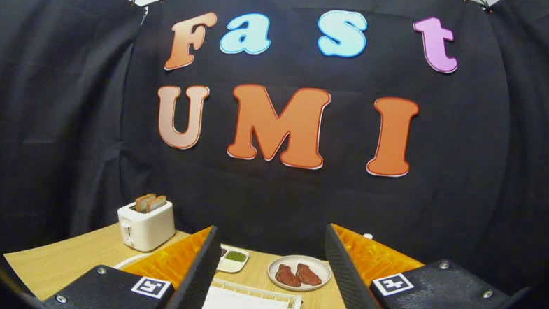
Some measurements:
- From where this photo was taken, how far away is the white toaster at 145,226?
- ~57.0 cm
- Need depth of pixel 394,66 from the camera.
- ~65.8 cm
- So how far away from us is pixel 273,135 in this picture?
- ~78.2 cm
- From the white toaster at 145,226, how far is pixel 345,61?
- ~88.4 cm
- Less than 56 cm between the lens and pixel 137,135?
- No
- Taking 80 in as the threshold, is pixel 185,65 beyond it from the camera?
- No
